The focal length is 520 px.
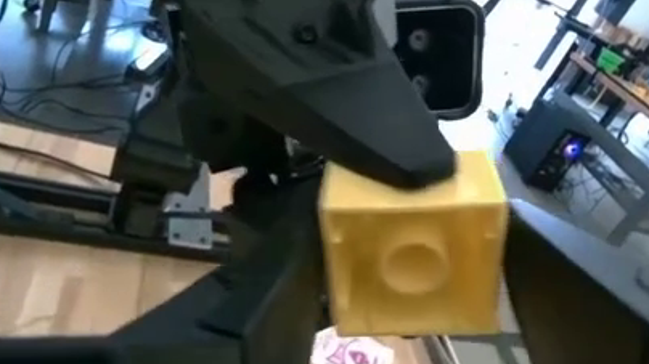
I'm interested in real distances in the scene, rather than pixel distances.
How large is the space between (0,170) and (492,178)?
0.662 m

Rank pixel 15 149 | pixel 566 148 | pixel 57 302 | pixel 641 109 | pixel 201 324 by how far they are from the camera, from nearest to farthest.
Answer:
pixel 201 324 < pixel 57 302 < pixel 15 149 < pixel 641 109 < pixel 566 148

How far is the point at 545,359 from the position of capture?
3.33 inches

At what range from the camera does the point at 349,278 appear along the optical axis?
0.095 meters

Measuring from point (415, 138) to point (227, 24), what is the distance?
0.055 m

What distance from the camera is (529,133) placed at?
3.690 meters

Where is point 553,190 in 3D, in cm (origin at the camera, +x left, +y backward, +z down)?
(-165.8, -365.0, 5.9)

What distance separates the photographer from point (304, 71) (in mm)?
108

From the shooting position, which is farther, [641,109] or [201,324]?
[641,109]

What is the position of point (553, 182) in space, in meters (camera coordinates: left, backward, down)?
(-1.649, -3.627, 0.001)

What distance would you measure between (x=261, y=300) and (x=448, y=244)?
0.037 meters

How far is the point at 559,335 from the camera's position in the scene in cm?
7.9

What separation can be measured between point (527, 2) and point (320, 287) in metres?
5.074

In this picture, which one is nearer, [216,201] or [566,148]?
[216,201]

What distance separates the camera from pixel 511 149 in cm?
378.9

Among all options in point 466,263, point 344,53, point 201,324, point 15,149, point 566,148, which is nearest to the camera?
point 201,324

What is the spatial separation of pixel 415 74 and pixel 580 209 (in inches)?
147.27

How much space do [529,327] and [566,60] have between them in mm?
4273

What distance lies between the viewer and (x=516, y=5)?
4.548 metres

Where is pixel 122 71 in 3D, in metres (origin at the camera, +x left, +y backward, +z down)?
(0.914, -2.440, -0.511)

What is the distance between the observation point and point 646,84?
3541 mm

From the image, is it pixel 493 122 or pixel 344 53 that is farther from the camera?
pixel 493 122

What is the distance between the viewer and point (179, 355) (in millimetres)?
49
